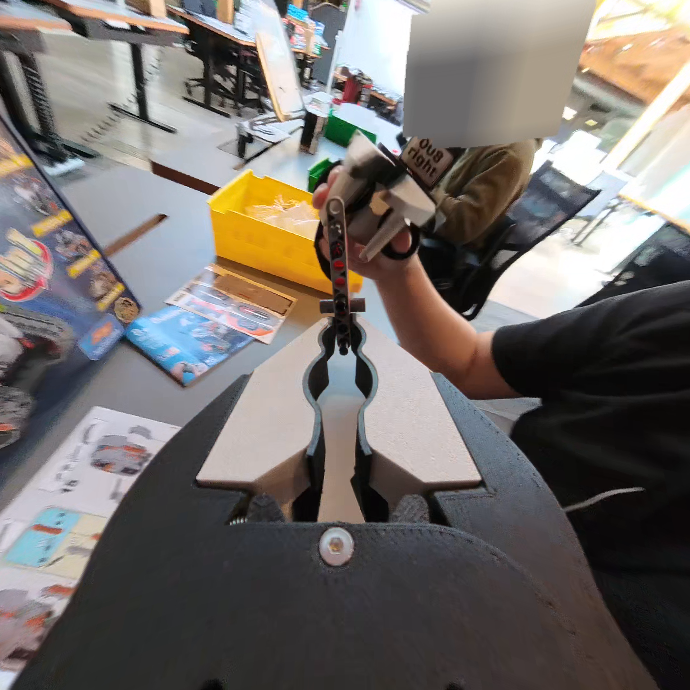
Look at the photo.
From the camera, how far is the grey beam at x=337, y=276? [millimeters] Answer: Around 124 millimeters.
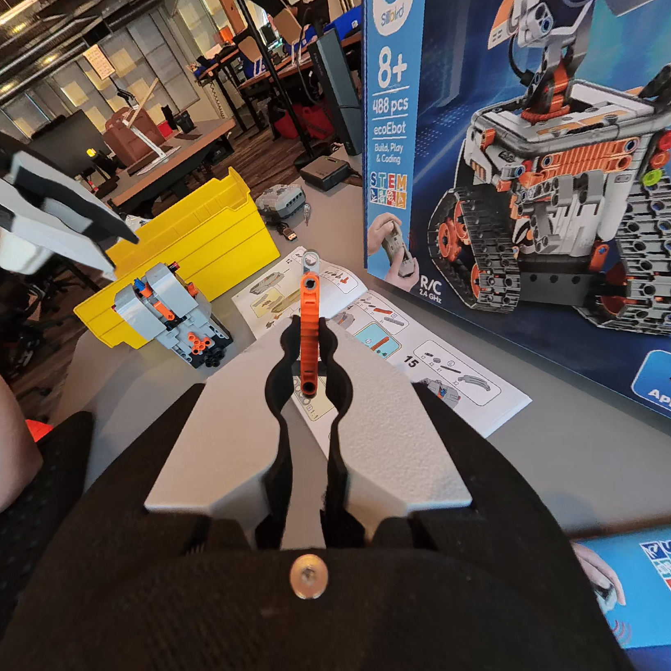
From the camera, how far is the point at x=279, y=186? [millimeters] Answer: Around 613 millimeters.
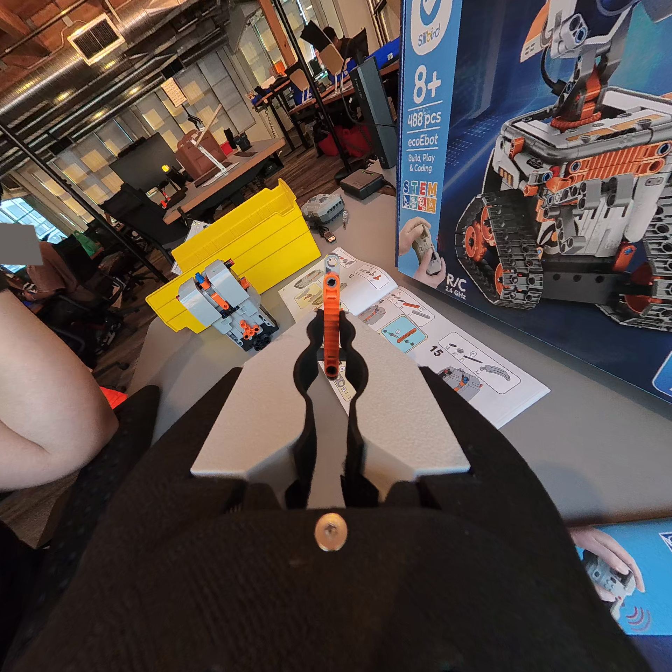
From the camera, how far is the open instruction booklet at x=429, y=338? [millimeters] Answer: Around 259 millimeters.
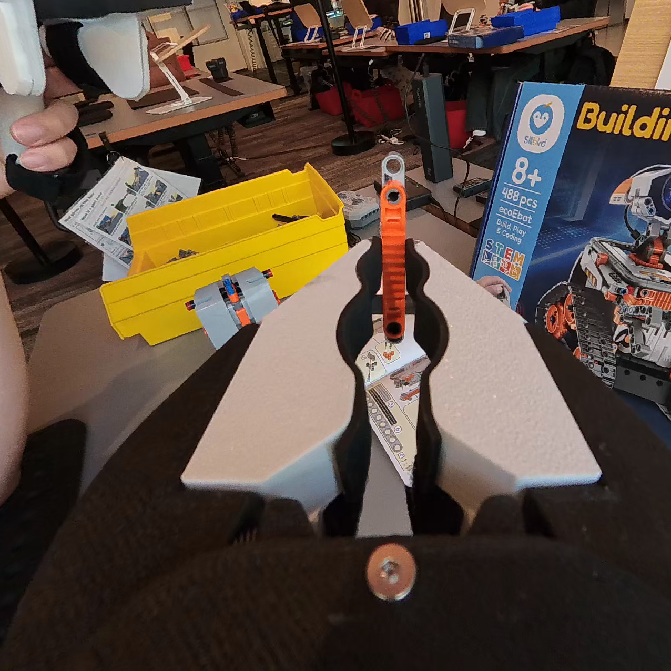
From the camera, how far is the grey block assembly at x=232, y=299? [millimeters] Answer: Around 387 millimeters.
